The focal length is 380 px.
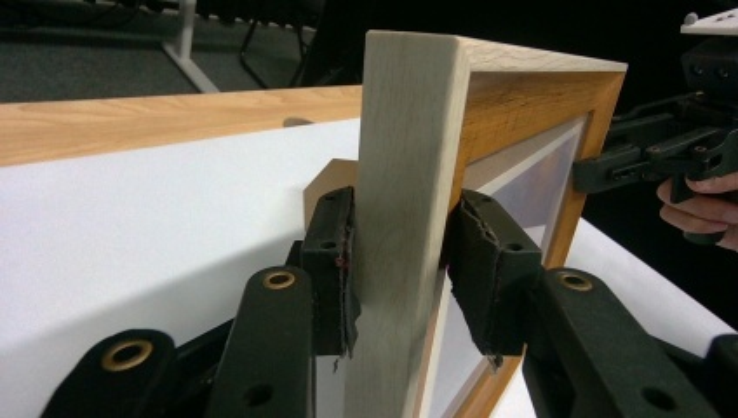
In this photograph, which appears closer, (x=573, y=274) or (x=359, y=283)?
(x=573, y=274)

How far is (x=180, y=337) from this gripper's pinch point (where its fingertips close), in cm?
15.1

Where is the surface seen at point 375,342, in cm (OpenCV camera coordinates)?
(0.2, 3.5, 9.9)

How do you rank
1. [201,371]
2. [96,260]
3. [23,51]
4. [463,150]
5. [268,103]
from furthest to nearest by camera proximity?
[23,51], [268,103], [96,260], [463,150], [201,371]

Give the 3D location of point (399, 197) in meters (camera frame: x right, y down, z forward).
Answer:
(0.007, -0.003, 0.085)

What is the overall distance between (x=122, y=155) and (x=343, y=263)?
0.886ft

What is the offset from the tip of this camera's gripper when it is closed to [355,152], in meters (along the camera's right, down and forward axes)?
(-0.024, -0.069, 0.297)

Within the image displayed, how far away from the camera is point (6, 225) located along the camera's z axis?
0.205m

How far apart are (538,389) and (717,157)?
0.862 feet

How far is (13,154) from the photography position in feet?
0.853

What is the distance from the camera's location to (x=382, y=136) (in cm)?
8.3

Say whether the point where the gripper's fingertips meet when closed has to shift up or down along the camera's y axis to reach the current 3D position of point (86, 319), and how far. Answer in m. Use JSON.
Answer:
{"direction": "down", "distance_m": 0.047}

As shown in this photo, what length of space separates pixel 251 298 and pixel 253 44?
2335 mm

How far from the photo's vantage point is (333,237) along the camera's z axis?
0.260 ft

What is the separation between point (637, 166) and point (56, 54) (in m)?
1.783

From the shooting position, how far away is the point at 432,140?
0.250 ft

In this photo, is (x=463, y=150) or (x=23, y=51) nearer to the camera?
(x=463, y=150)

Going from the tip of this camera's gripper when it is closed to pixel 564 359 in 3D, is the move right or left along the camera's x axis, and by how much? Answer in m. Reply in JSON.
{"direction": "right", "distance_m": 0.021}

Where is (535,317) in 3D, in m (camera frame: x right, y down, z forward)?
(0.031, 0.020, 0.071)

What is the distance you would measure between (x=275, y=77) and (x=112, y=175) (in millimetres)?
1774

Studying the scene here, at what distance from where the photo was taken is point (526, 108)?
141 mm

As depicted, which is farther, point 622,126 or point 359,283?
point 622,126

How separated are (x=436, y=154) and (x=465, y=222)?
0.021 meters

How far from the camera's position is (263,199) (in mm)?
300

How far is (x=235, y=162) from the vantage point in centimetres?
32.0

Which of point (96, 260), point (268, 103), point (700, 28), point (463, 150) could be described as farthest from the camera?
point (268, 103)

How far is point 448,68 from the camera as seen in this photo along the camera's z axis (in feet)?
0.233
